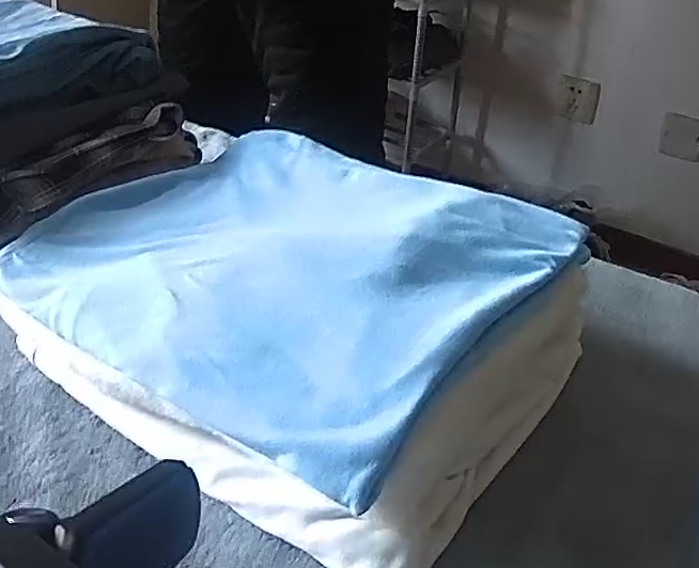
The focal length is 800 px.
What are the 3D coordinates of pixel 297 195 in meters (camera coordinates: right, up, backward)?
(-0.033, 0.055, -0.502)

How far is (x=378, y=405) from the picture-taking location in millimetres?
339

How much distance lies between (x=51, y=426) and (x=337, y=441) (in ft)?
0.67

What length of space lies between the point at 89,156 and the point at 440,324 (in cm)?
31.8

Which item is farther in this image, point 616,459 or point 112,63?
point 112,63

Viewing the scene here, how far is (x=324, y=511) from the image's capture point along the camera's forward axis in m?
0.37

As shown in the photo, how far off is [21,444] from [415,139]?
4.422 ft

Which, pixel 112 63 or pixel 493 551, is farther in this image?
pixel 112 63

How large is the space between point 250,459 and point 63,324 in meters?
0.13

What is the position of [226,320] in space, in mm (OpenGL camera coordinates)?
(-60, -18, -387)

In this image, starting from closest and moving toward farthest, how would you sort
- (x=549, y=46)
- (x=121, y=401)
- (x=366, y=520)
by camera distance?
(x=366, y=520) < (x=121, y=401) < (x=549, y=46)

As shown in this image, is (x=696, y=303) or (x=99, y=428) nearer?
(x=99, y=428)

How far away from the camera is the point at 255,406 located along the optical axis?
1.147 ft

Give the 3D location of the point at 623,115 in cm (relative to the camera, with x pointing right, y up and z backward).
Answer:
(54.4, 34.1, -151.3)

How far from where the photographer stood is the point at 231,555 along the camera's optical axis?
1.249ft

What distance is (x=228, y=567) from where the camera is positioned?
1.228 ft

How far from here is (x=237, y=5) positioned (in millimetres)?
959

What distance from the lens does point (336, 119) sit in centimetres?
97.4

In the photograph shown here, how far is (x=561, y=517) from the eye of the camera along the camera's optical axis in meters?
0.41

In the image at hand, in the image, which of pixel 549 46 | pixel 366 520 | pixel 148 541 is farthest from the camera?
pixel 549 46

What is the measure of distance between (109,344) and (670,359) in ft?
1.26

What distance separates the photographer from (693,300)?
0.62 meters

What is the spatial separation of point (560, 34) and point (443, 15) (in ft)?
0.80
